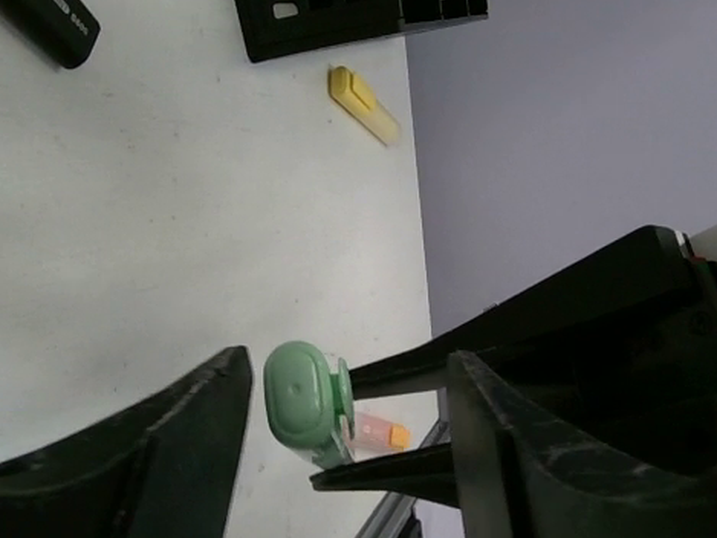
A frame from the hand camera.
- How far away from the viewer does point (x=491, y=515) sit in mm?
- Estimated at 95 millimetres.
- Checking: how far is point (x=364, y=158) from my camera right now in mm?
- The depth is 480 millimetres.
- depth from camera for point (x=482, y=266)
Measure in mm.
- Looks like 667 millimetres.
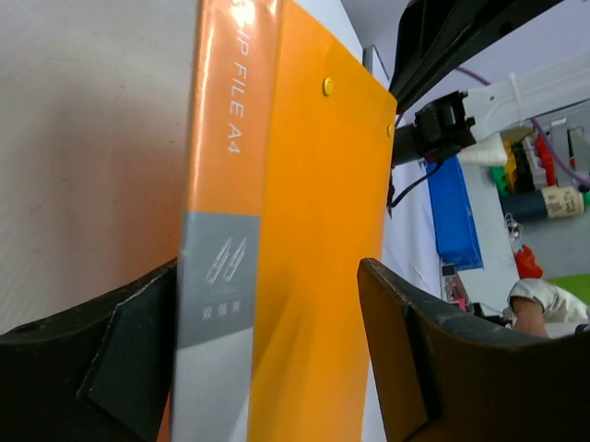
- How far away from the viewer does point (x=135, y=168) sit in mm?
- Estimated at 189 millimetres.
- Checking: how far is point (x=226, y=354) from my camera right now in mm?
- The depth is 107 millimetres.
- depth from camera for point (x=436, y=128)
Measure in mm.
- Looks like 541 millimetres.
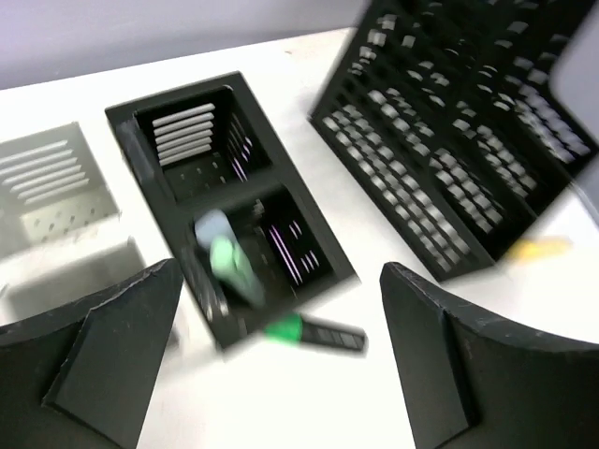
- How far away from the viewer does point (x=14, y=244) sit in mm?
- Estimated at 279 millimetres.
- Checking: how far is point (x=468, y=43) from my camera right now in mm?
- The depth is 256 millimetres.
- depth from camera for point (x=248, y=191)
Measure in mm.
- Looks like 262 millimetres.
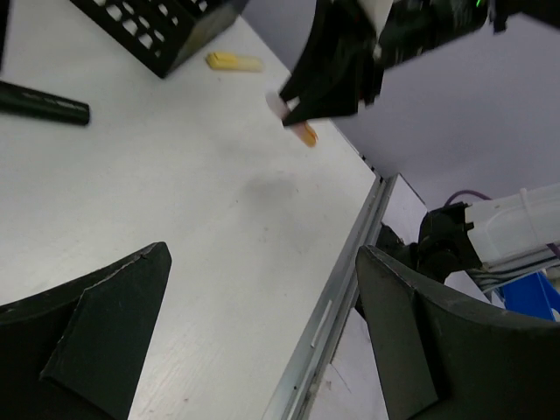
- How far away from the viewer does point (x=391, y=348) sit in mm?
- Estimated at 106 millimetres.
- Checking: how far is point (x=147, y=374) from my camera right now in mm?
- The depth is 264 millimetres.
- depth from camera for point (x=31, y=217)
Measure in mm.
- Looks like 261 millimetres.
